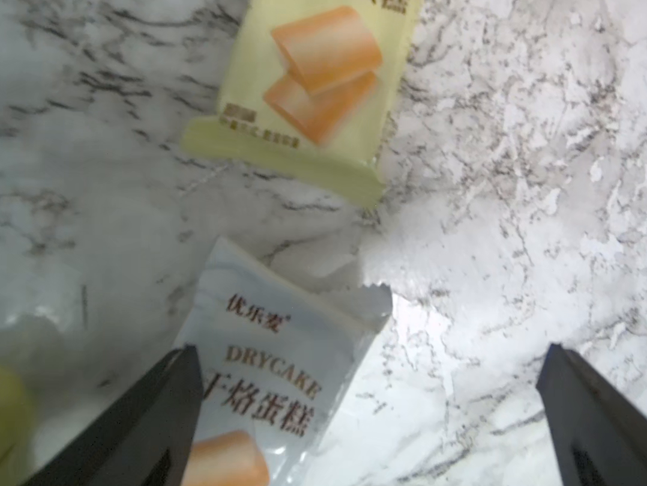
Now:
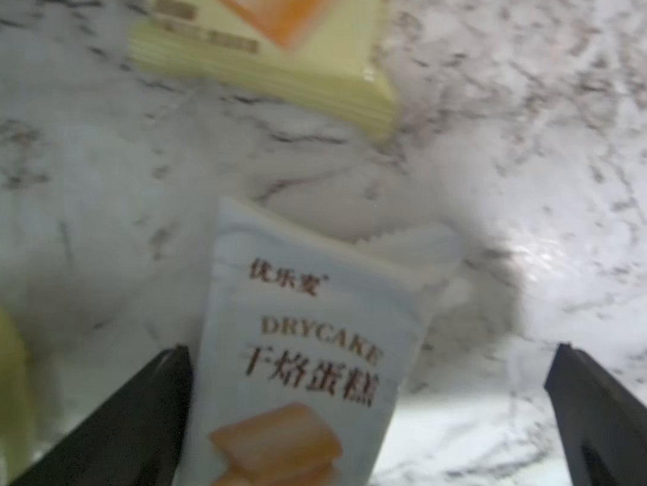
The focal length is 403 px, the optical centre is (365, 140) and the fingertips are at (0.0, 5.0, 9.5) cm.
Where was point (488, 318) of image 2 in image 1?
[432, 343]
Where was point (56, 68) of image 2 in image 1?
[99, 145]
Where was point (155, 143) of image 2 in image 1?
[183, 211]
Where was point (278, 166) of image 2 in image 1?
[285, 229]
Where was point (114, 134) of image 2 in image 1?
[146, 204]
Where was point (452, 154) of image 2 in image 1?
[412, 218]
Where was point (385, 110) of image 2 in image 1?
[374, 187]
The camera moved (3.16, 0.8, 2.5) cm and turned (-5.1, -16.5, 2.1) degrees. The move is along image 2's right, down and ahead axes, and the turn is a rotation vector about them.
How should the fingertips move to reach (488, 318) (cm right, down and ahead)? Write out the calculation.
Match in image 1: (432, 343)
Lens distortion: small
With the camera's turn undone = (432, 343) rotated by (5.1, 16.5, -2.1) degrees = (563, 312)
Disparity in x = 563 - 488 = 75 px
Pixels from centre = 563 - 365 = 198 px
Depth = (focal length * move right - pixels from centre * move ahead) / disparity = (403 * 3.16 - 198 * 2.5) / 75 = (1273.48 - 495) / 75 = 778.48 / 75 = 10.4 cm
Right of the camera ≈ 3.1 cm
Down from the camera ≈ 4.2 cm
Offset = (right, down, depth) - fingertips = (3.1, 4.2, 10.4) - (0.0, 5.0, 9.5) = (3.1, -0.8, 0.9) cm
Between the fingers? maybe
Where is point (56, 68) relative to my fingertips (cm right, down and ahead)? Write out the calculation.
Match in image 1: (99, 145)
Lens distortion: small
With the camera's turn undone = (99, 145) rotated by (5.1, 16.5, -2.1) degrees = (242, 117)
Disparity in x = 242 - 56 = 186 px
Pixels from centre = 242 - 365 = -123 px
Depth = (focal length * move right - pixels from centre * move ahead) / disparity = (403 * 3.16 - (-123) * 2.5) / 186 = (1273.48 - (-307.5)) / 186 = 1580.98 / 186 = 8.5 cm
Right of the camera = (x - centre x) * depth / focal length = (56 - 365) * 8.5 / 403 = -6.5 cm
Down from the camera = (y - centre y) * depth / focal length = (68 - 140) * 8.5 / 403 = -1.5 cm
Offset = (right, down, depth) - fingertips = (-6.5, -1.5, 8.5) - (0.0, 5.0, 9.5) = (-6.5, -6.5, -1.0) cm
Between the fingers? no
